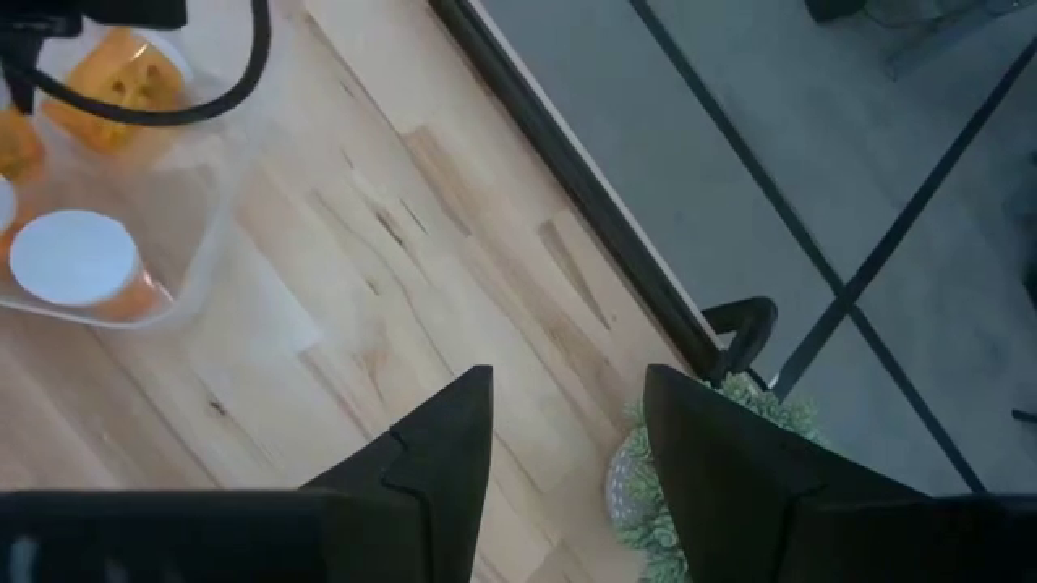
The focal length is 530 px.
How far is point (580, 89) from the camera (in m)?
1.599
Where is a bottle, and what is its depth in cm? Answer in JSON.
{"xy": [132, 73], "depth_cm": 30.2}
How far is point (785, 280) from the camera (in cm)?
178.3
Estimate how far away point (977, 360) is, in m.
2.158
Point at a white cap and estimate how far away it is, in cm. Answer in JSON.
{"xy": [73, 250], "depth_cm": 23.7}
